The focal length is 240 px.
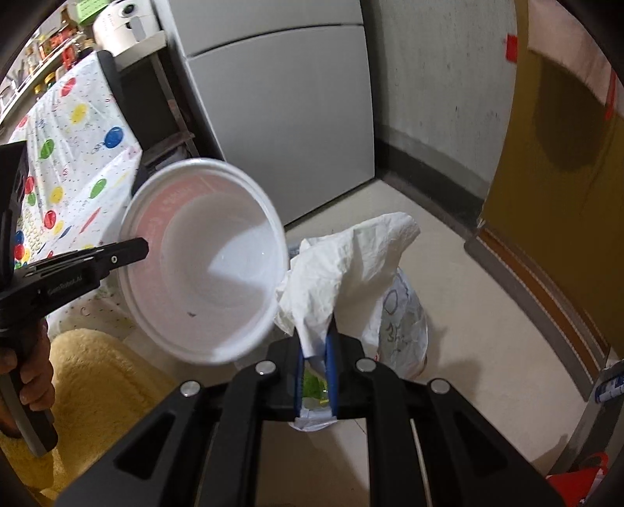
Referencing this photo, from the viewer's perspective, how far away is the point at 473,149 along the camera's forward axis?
0.524 m

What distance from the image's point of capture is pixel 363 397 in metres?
0.067

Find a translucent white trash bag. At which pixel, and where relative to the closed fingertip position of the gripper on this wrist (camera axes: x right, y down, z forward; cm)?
(401, 324), offset (13.1, 5.3, 19.9)

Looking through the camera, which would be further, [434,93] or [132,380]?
[434,93]

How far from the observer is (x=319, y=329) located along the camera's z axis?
0.102m

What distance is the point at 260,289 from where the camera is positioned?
0.174 metres

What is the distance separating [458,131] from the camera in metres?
0.531

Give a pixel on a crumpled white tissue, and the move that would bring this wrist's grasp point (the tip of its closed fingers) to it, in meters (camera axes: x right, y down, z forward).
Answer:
[350,265], offset (0.019, -0.035, -0.009)

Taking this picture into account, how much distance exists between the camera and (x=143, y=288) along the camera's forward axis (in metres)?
0.167

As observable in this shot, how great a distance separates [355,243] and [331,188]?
72.5cm

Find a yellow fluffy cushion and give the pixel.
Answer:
(90, 378)

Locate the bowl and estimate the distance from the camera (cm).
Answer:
(207,265), 19.0 cm

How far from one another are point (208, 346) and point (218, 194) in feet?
0.378

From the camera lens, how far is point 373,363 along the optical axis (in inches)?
2.98

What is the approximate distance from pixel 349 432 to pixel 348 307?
18.40 inches

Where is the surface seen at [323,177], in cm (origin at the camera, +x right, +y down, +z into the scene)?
(3.9, -28.1, 75.1)

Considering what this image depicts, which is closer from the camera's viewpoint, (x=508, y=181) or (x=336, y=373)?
(x=336, y=373)

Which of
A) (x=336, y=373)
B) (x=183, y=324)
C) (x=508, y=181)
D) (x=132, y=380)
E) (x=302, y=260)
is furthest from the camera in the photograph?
(x=508, y=181)

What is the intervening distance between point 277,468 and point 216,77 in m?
0.889

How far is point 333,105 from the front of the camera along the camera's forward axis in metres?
0.583

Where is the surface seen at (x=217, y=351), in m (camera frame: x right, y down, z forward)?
(-0.068, 0.063, 0.156)
